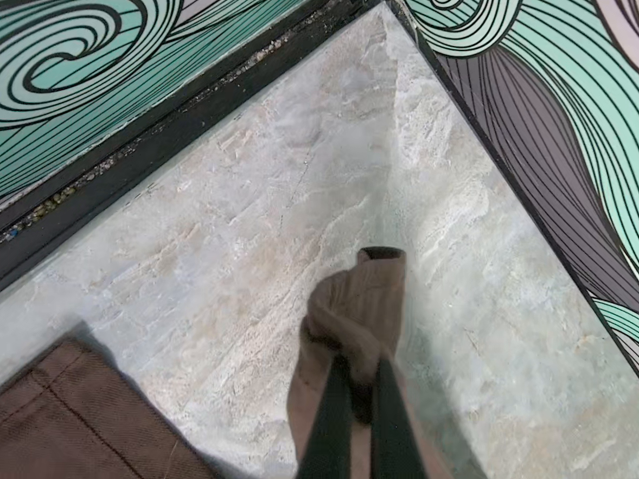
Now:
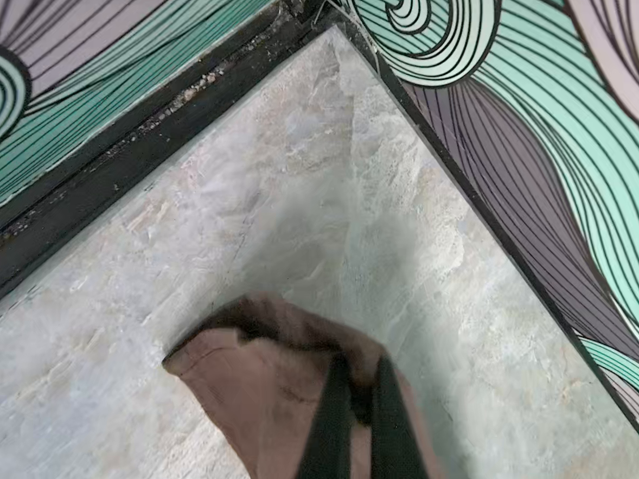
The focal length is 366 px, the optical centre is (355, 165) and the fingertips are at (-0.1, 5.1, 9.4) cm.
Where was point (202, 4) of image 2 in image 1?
out of view
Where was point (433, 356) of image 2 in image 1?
[460, 289]
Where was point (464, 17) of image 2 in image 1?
out of view
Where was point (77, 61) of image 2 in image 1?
[207, 2]
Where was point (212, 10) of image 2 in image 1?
out of view
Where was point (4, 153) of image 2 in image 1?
[142, 75]
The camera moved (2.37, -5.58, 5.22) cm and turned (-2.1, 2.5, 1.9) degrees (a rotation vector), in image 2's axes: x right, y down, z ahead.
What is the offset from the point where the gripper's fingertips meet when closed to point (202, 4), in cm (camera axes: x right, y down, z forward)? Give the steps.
Match in image 1: out of view, so can't triangulate
Depth by eye ~ 21.8 cm
Right of the camera ~ -9.1 cm
Down from the camera ~ -9.0 cm
From the fingertips = (right, down, depth) - fingertips = (-9.1, -9.0, 21.8) - (-0.1, 5.1, 9.4) = (-9.0, -14.1, 12.4) cm
Between the fingers? no
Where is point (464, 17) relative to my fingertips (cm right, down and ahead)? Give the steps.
Match in image 1: out of view, so can't triangulate
Depth by eye ~ 25.4 cm
Right of the camera ~ 7.6 cm
Down from the camera ~ -9.6 cm
From the fingertips = (right, down, depth) - fingertips = (7.6, -9.6, 25.4) - (-0.1, 5.1, 9.4) = (7.7, -14.7, 16.0) cm
Between the fingers? no
